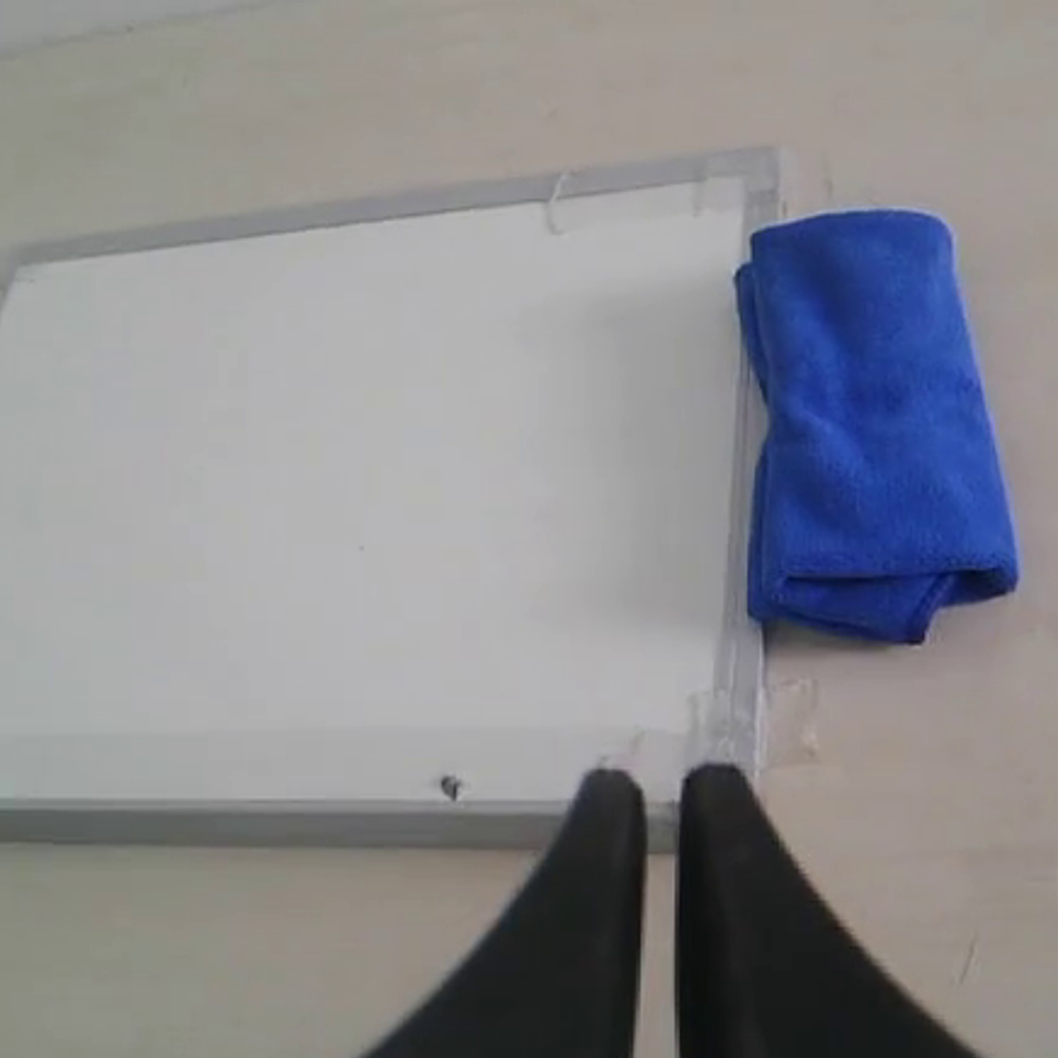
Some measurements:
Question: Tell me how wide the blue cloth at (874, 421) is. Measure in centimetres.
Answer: Roughly 7.9 cm

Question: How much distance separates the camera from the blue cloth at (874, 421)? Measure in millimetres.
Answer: Roughly 415 mm

